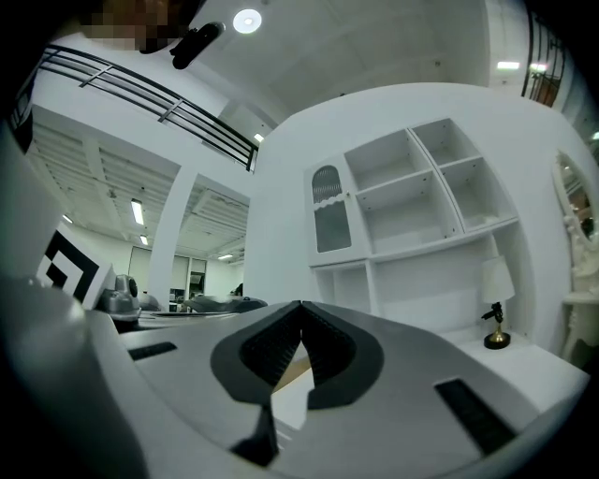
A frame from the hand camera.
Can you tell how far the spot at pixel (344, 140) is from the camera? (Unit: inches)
about 45.3 inches
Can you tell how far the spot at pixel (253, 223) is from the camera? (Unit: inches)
about 71.2 inches
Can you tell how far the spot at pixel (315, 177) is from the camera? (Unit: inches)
about 34.2 inches
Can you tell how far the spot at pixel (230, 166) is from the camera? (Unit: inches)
about 73.8 inches
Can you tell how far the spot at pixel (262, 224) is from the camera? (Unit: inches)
about 65.0 inches
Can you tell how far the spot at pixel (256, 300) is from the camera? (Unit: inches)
about 34.9 inches
